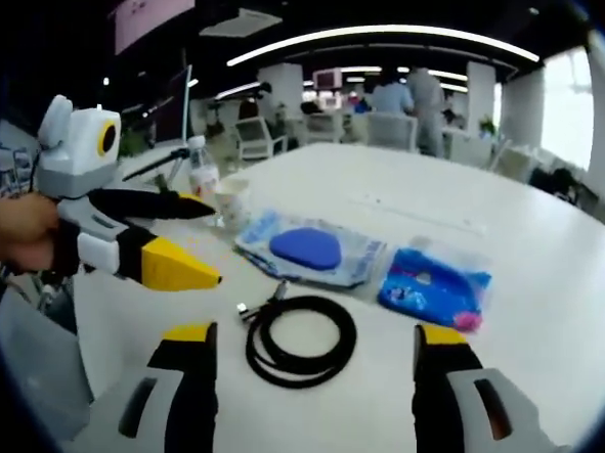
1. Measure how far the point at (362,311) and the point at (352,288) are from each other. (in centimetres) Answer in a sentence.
The distance from the point at (362,311) to the point at (352,288) is 2.9 cm.
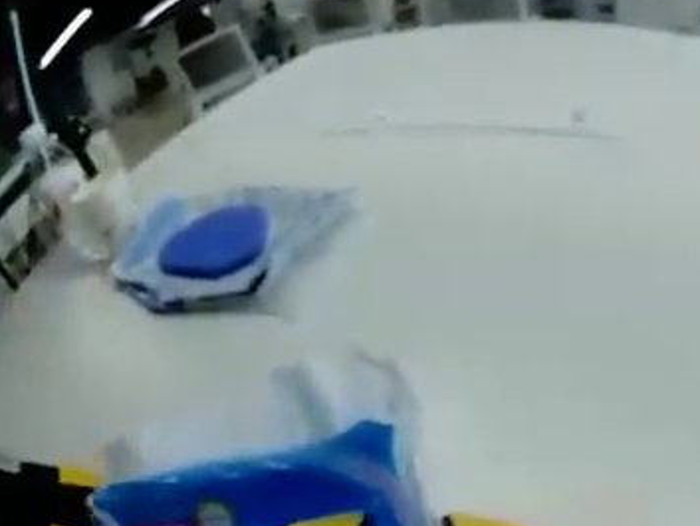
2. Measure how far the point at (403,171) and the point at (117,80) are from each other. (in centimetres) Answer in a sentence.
The distance from the point at (403,171) to the point at (117,80) is 607.2 cm.
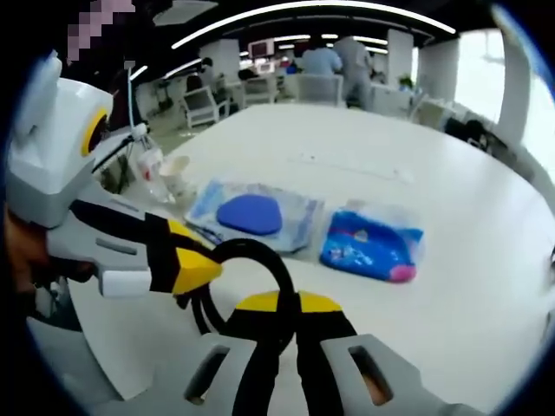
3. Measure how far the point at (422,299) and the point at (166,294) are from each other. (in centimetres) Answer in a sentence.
The distance from the point at (422,299) to the point at (166,294) is 34.2 cm.
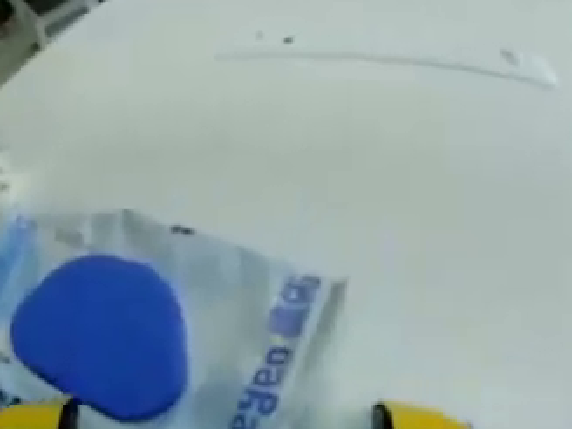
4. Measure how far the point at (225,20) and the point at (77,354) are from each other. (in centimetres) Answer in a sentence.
The distance from the point at (225,20) to the point at (77,354) is 37.8 cm.
